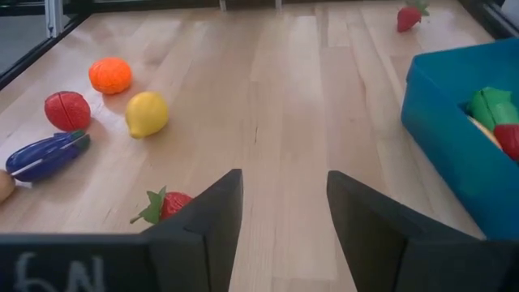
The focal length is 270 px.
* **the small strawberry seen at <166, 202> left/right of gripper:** left
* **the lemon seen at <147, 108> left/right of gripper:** left
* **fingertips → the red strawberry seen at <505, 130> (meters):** 0.218
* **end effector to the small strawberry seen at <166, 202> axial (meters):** 0.087
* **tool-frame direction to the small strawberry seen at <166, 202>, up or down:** down
